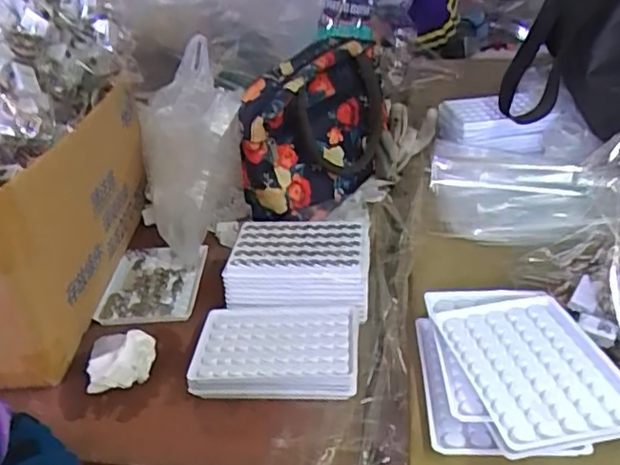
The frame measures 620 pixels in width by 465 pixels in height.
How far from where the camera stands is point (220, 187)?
0.683m

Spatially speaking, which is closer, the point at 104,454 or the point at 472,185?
the point at 104,454

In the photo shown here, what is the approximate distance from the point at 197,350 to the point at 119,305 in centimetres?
12.5

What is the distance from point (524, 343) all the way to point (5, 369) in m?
0.397

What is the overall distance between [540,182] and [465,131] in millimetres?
137

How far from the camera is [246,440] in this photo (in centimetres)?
45.0

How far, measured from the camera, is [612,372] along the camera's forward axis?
39.6cm

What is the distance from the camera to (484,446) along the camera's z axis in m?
0.380

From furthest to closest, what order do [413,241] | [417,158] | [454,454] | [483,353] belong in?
[417,158], [413,241], [483,353], [454,454]

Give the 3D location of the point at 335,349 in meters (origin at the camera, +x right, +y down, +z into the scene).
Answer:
(0.020, 0.092, 0.495)

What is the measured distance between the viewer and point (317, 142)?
67.6 cm

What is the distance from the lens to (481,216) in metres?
0.629

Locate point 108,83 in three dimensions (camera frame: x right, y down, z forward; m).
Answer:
(-0.219, -0.162, 0.681)

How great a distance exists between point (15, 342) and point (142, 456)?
140mm

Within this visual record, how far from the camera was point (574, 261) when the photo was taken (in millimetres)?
478

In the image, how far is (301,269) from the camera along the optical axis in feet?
1.812

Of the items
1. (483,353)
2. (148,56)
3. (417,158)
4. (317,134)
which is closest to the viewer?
(483,353)

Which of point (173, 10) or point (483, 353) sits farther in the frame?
point (173, 10)

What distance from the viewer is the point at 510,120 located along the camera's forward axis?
0.714 m

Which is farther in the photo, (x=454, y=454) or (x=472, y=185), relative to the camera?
(x=472, y=185)

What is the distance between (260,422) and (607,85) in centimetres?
46.8

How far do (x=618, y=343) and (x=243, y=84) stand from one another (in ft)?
1.834

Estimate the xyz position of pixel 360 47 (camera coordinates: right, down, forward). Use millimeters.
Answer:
(58, -215, 725)
